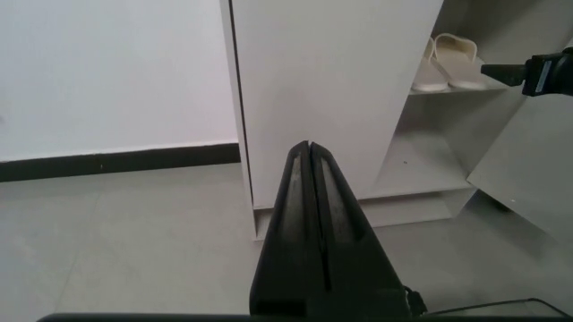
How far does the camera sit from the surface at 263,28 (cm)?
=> approx. 27 cm
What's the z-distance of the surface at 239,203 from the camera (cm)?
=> approx. 62 cm
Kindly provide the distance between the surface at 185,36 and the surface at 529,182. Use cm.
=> approx. 60 cm
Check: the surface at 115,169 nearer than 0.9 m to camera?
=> yes
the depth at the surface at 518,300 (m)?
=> approx. 0.52 m
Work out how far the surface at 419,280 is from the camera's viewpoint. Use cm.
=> approx. 54 cm
